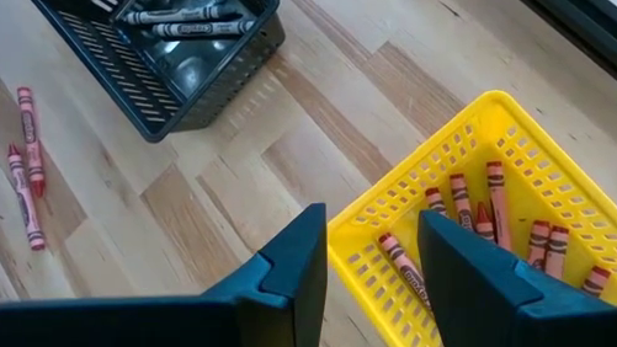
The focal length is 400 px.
Query: What's the camera's distance to the yellow bin seen at (535, 211)? No need to be exact.
Result: The yellow bin seen at (535, 211) appears at a camera distance of 21 cm.
Query: Going by depth from the camera, is point (224, 117) the nearer one relative to point (514, 48)?
Result: no
Query: Give me the depth of point (373, 211). No need to be exact.
Result: From the viewpoint of this photo, point (373, 211) is 20 cm away.
Query: Calculate the distance from the yellow bin seen at (535, 211) to point (68, 132). No need to be exact.
Result: A straight line from the yellow bin seen at (535, 211) to point (68, 132) would be 34 cm long.
Query: How far does the camera sit from point (361, 37)? No need to be exact.
Result: Measured from the camera, point (361, 37) is 25 cm away.
Query: What's the spatial distance between point (361, 37) and point (224, 117)? No need to be exact.
Result: The 3D distance between point (361, 37) and point (224, 117) comes to 11 cm.
Query: distance camera point (19, 203)
No need to be exact.
Result: From where the picture was taken, point (19, 203) is about 35 cm away.
